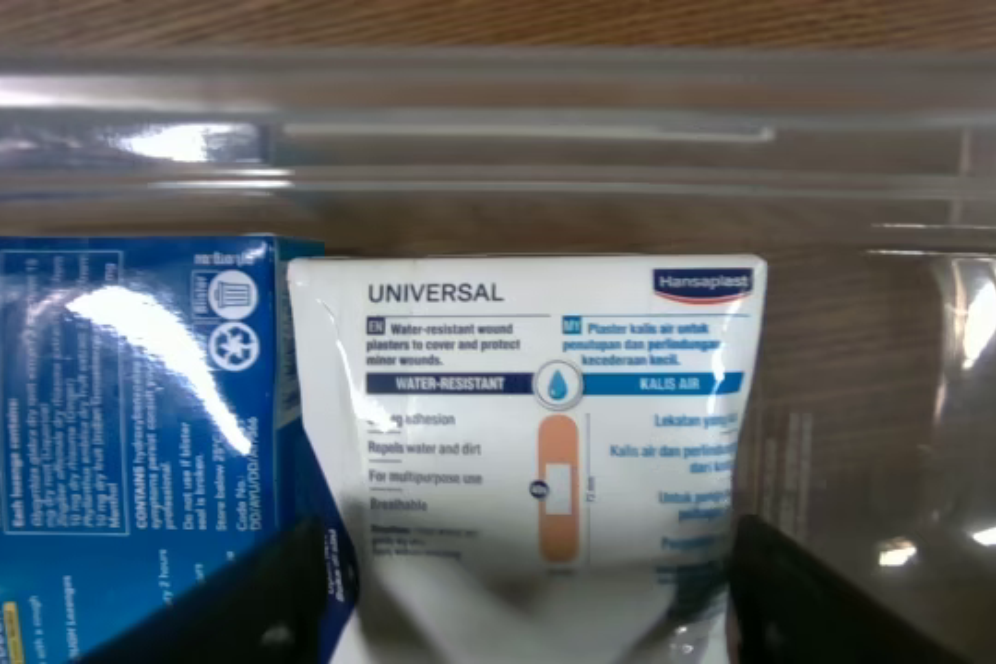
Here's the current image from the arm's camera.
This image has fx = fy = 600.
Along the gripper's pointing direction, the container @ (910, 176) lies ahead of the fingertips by 69 mm.
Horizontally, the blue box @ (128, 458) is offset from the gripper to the left.
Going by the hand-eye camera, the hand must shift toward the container up.
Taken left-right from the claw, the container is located 88 mm to the right.
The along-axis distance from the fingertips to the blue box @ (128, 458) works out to 17 mm.
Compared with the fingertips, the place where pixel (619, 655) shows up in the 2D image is lower.
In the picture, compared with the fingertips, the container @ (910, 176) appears higher.
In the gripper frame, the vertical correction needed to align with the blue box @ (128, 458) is 3 mm up.
